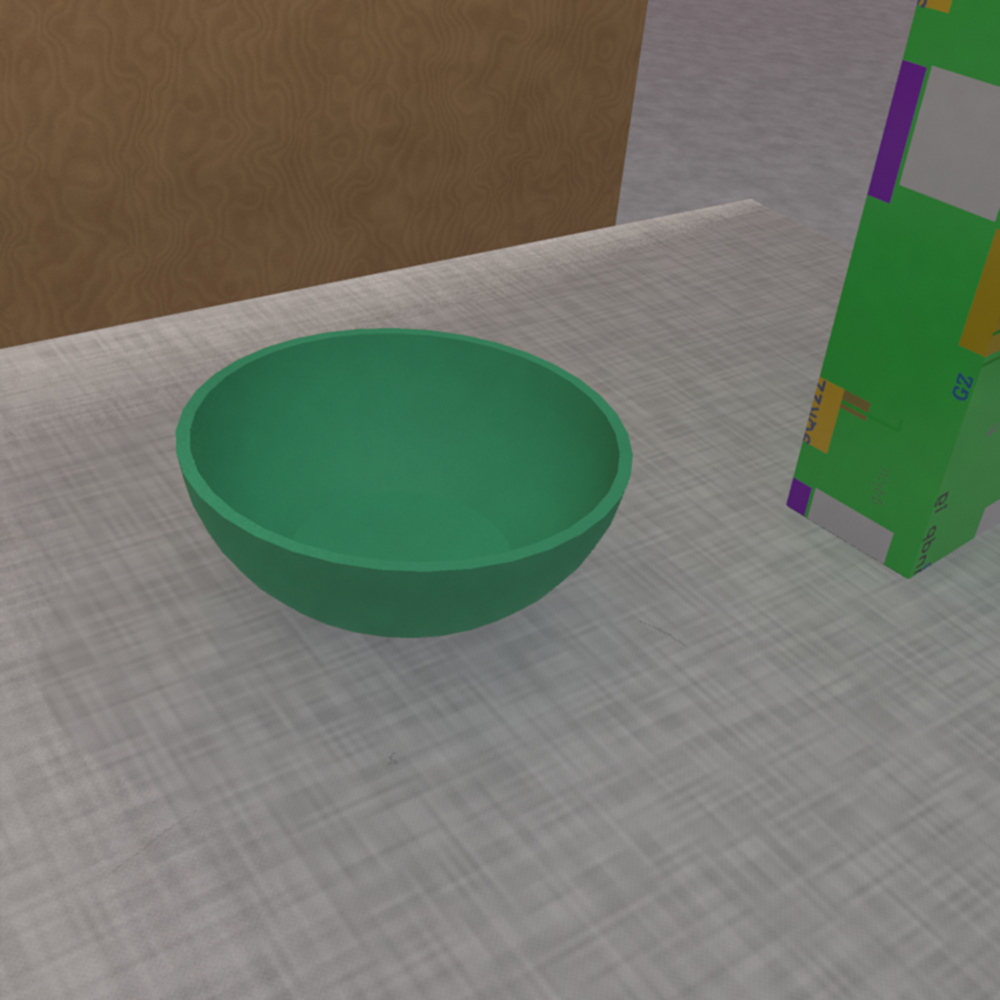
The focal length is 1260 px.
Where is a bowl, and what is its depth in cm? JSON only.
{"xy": [402, 476], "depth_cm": 32.6}
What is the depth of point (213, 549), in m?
0.305
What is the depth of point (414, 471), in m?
0.327
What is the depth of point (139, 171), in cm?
47.3
